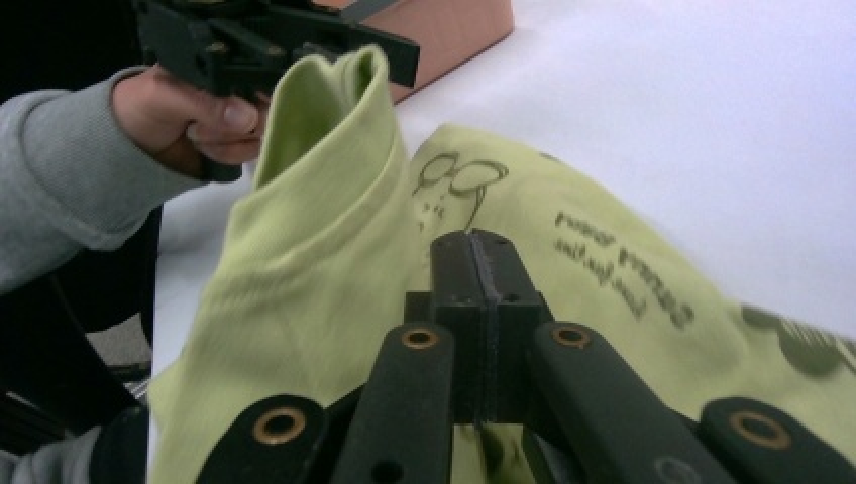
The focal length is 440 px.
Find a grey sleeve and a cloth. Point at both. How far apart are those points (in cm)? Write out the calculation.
Grey sleeve: pixel (83, 186), depth ≈ 25.0 cm
Cloth: pixel (346, 210), depth ≈ 13.1 cm
Gap across the image ≈ 17.4 cm
Depth gap = 25.0 - 13.1 = 11.9 cm
Straight-line distance = √(gap across the image² + depth gap²) = √(17.4² + 11.9²) = 21.1 cm
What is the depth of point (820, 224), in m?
0.165
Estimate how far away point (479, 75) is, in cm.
36.0
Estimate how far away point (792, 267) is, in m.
0.158
